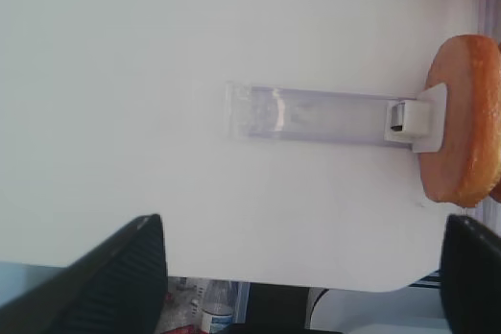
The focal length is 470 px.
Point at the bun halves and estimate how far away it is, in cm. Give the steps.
Position in the image: (466, 131)
Edges: (448, 202), (485, 36)
Apparent size = √((485 − 448)² + (202 − 36)²) = 170 px
Physical size ≈ 8.7 cm
Distance from the camera = focal length × physical size / apparent size = 470 × 8.7 / 170 = 24.1 cm
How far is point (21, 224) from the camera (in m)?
0.308
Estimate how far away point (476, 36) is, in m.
0.240
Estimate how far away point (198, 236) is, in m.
0.311
